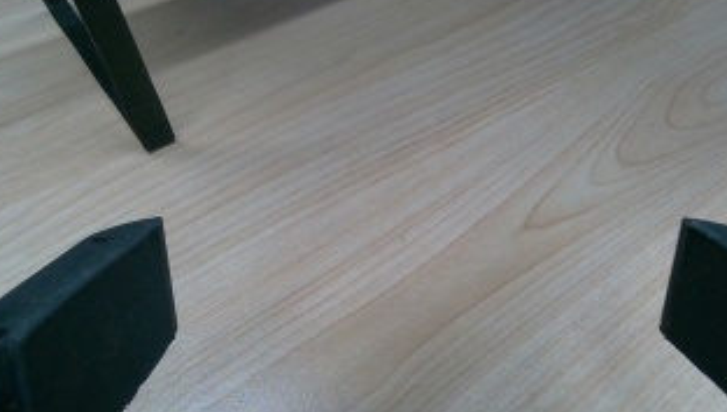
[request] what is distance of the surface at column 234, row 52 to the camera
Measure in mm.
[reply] Estimated at 228 millimeters.
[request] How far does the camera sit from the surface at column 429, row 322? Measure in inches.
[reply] Roughly 4.7 inches.
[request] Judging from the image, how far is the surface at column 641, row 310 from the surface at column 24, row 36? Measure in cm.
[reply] They're about 30.4 centimeters apart.
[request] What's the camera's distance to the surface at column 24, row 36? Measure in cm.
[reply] 26.3 centimeters, roughly.
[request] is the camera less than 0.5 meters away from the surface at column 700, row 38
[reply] yes
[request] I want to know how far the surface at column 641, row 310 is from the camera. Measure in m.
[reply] It's about 0.117 meters away.
